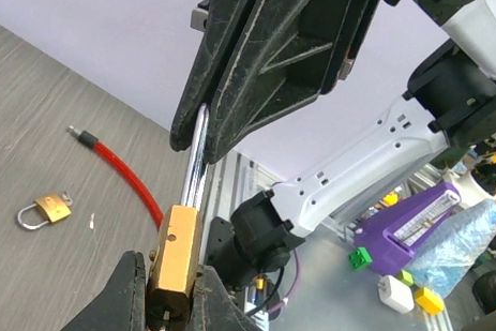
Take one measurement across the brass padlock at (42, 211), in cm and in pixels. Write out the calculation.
Real size ≈ 7.1 cm
Endpoints: (18, 220), (72, 201)
Size in pixels = √((72 − 18)² + (220 − 201)²) = 57 px
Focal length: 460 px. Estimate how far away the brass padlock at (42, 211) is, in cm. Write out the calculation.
Depth = focal length × real size / size in pixels = 460 × 7.1 / 57 = 57.3 cm
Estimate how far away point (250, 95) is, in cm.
17.1
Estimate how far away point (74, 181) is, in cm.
63.2
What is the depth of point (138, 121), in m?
0.800
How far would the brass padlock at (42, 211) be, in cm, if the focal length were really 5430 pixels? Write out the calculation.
Depth = focal length × real size / size in pixels = 5430 × 7.1 / 57 = 676.4 cm
